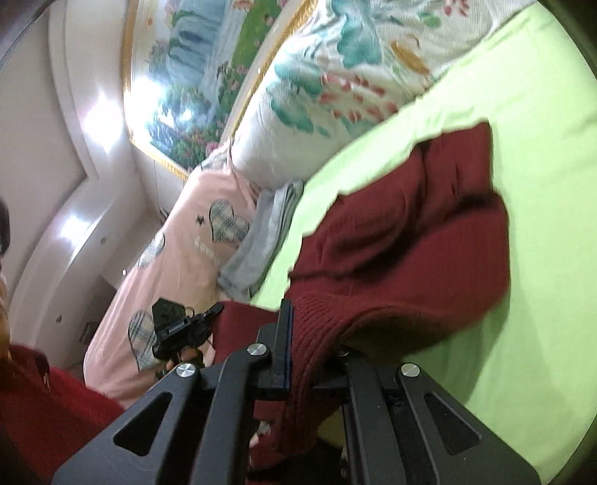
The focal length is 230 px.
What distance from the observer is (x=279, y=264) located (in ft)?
2.36

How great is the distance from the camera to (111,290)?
2.46m

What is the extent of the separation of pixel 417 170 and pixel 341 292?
0.24 metres

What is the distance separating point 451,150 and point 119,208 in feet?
9.94

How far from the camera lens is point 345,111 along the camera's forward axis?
584 millimetres

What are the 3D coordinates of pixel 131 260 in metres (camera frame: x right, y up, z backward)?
(-2.244, -0.184, -2.570)

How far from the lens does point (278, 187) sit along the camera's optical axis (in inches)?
38.60

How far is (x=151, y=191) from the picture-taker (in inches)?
89.92

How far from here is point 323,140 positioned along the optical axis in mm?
699

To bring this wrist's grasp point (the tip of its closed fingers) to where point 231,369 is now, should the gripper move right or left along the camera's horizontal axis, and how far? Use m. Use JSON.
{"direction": "left", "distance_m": 0.024}

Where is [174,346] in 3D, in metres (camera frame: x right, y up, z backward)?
(-0.239, -0.196, -0.375)

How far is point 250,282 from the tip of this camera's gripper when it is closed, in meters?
0.63

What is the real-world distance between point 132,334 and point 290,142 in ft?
2.81

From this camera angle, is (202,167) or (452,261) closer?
(452,261)

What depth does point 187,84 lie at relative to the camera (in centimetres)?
92.4

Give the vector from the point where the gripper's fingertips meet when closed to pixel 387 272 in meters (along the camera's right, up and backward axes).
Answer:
(0.119, 0.003, -0.154)

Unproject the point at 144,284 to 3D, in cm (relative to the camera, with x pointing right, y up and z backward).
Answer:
(-52.4, -13.2, -66.3)

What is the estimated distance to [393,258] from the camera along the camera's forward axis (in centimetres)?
28.6

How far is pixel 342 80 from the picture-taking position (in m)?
0.50

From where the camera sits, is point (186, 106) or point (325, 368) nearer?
point (325, 368)

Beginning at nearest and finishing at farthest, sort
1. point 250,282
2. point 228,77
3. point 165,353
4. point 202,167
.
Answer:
point 165,353, point 250,282, point 228,77, point 202,167

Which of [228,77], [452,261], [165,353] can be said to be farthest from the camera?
[228,77]

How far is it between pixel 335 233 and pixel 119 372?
772mm

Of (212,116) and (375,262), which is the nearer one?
(375,262)

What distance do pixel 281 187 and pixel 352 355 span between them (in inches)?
37.14

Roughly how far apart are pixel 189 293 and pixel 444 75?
101.9 cm

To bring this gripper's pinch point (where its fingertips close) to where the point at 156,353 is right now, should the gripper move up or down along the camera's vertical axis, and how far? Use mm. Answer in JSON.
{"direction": "down", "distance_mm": 171}
